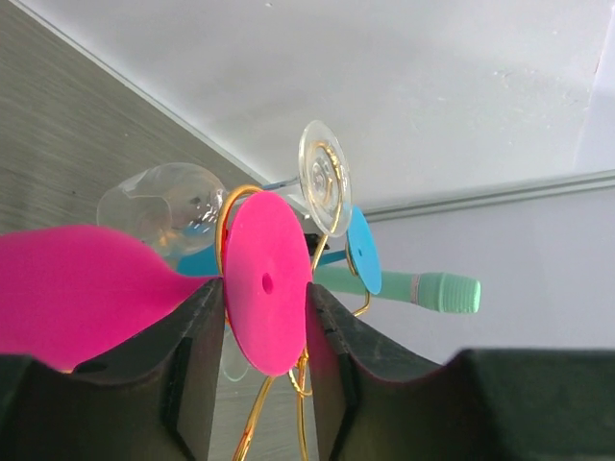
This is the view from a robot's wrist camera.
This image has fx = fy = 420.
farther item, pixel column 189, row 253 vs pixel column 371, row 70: Pixel column 371, row 70
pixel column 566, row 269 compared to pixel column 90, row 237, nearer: Pixel column 90, row 237
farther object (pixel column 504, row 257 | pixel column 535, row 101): Pixel column 504, row 257
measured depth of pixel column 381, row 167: 0.882 metres
